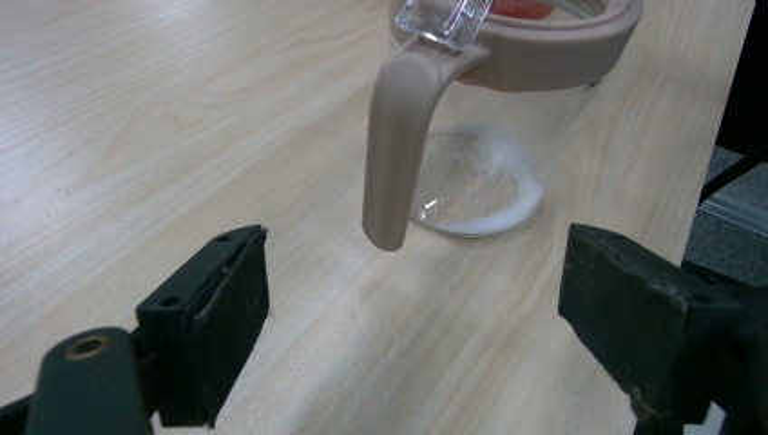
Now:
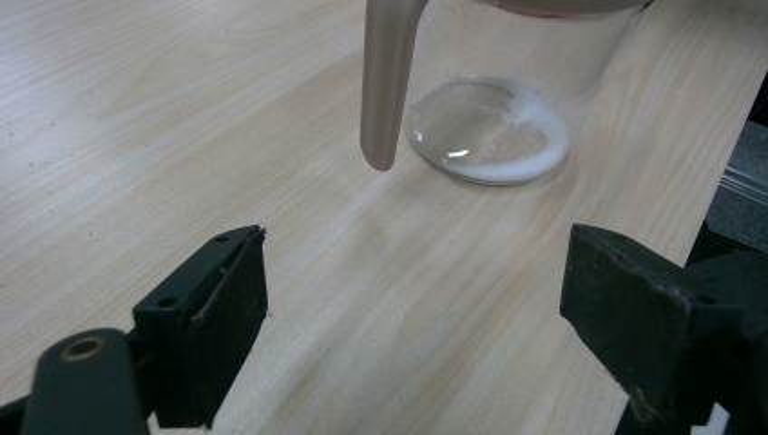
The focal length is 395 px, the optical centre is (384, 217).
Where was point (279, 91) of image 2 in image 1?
[255, 155]
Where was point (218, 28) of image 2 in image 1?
[191, 89]
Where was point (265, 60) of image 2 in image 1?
[240, 122]
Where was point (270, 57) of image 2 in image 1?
[245, 118]
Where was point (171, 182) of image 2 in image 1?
[143, 260]
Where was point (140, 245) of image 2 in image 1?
hidden
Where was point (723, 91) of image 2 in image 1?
[684, 139]
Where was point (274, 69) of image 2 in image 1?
[249, 132]
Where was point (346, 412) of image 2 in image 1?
out of view
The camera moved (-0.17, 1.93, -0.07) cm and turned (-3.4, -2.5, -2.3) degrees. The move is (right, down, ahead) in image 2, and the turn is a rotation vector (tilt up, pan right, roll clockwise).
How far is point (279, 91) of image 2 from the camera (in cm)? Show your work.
Same point in image 1: (255, 155)
Lens distortion: small
With the camera's turn undone = (255, 155) rotated by (3.4, 2.5, 2.3) degrees = (276, 127)
Shift in y = 127 − 91 = 36 px
Pixels from centre = 127 − 217 = -90 px
Depth = (focal length × move down − pixels from centre × move ahead) ÷ shift = (395 × 1.93 − (-90) × (-0.07)) ÷ 36 = (762.35 − 6.3) ÷ 36 = 756.05 ÷ 36 = 21.0 cm
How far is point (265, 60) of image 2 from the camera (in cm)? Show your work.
Same point in image 1: (240, 122)
Lens distortion: small
With the camera's turn undone = (240, 122) rotated by (3.4, 2.5, 2.3) degrees = (261, 93)
Shift in y = 93 − 60 = 33 px
Pixels from centre = 93 − 217 = -124 px
Depth = (focal length × move down − pixels from centre × move ahead) ÷ shift = (395 × 1.93 − (-124) × (-0.07)) ÷ 33 = (762.35 − 8.68) ÷ 33 = 753.67 ÷ 33 = 22.8 cm
